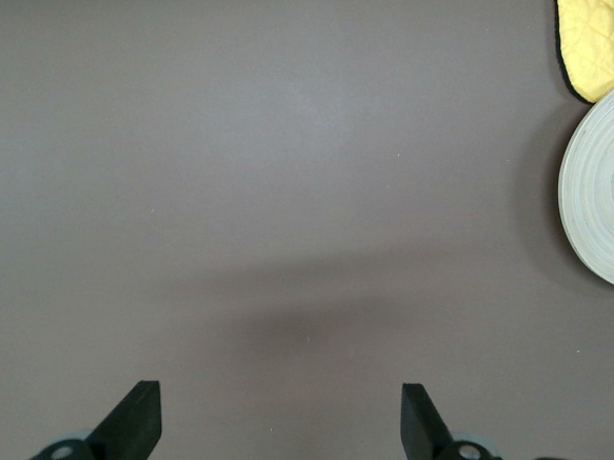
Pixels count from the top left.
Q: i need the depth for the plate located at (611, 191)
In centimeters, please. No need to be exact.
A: 54 centimeters
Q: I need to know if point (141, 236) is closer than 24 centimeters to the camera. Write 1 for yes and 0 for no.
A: 0
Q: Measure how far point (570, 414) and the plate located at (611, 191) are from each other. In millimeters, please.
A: 327 millimeters
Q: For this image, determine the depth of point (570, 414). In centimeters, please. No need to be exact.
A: 59 centimeters
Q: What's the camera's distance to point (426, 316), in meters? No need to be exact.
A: 0.57 meters
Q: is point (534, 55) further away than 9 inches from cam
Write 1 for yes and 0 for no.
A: 1
